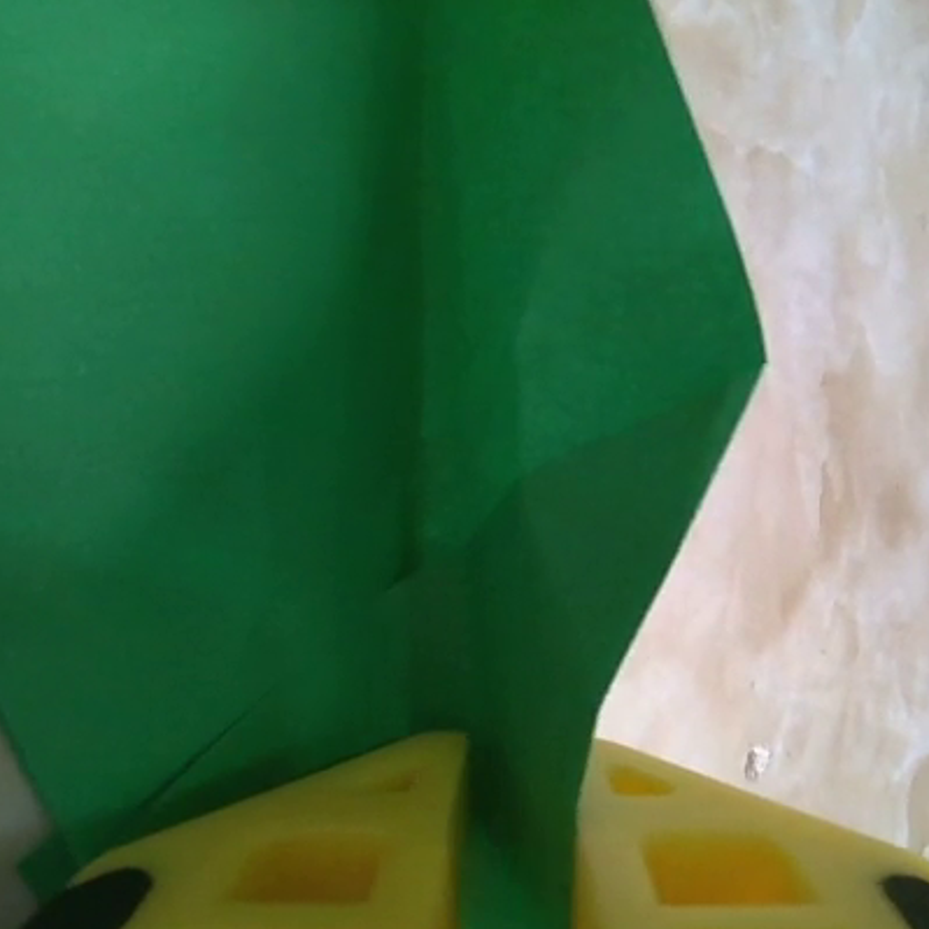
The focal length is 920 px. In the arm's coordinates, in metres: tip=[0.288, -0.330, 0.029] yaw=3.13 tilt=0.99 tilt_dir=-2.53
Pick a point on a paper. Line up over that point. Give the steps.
Paper: pixel (222, 275)
Going straight down, the gripper lands at: (423, 756)
Gap right in the image ≈ -0.028 m
Gap up in the image ≈ 0.050 m
Image right, in the arm's axes = (cos(yaw), sin(yaw)) = (cos(3.13), sin(3.13)) = (-1.000, 0.012)
Image up, in the arm's axes = (-sin(yaw), cos(yaw)) = (-0.012, -1.000)
Move = gap right * image right + gap up * image up = -0.028 * (-1.000, 0.012) + 0.050 * (-0.012, -1.000) = (0.027, -0.050) m
Goal = tip + move = (0.288, -0.330) + (0.027, -0.050) = (0.315, -0.380) m
Distance to move = sqrt(0.027^2 + (-0.050)^2) = 0.057 m
Lined up before moving (within 0.02 m)? 0.057 >= 0.02, so no
